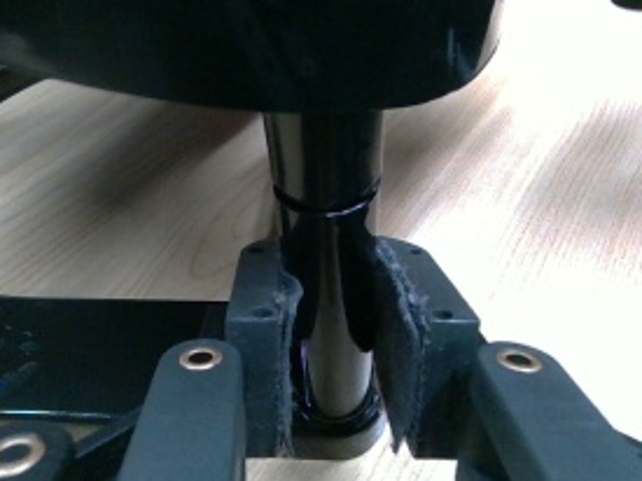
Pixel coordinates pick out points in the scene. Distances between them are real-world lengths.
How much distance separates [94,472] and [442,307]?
0.175 feet

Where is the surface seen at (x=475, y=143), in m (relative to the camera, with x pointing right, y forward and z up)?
(0.062, 0.213, 0.039)

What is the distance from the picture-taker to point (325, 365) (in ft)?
0.310

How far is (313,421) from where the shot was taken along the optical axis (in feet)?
0.333

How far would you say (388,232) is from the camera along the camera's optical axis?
0.179 meters

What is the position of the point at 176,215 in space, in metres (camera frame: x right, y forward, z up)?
(-0.055, 0.187, 0.009)

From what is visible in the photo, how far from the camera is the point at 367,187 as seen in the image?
80 millimetres

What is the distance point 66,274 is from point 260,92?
0.140 metres

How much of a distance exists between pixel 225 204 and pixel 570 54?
192mm

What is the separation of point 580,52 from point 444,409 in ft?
0.810

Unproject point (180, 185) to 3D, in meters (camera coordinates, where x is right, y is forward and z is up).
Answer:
(-0.056, 0.199, 0.022)

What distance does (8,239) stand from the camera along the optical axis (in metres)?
0.181

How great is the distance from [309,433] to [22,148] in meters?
0.198

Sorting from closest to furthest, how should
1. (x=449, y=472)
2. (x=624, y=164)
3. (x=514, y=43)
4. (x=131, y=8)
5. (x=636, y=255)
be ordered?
1. (x=131, y=8)
2. (x=449, y=472)
3. (x=636, y=255)
4. (x=624, y=164)
5. (x=514, y=43)

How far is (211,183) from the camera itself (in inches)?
7.89

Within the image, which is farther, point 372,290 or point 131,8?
point 372,290

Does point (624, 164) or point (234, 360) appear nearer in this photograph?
point (234, 360)

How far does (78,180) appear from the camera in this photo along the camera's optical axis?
20.4cm

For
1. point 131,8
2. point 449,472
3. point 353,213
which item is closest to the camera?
point 131,8

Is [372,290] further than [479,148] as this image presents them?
No

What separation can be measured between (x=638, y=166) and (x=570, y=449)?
7.01 inches

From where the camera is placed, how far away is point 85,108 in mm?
244

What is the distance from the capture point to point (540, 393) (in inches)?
2.57
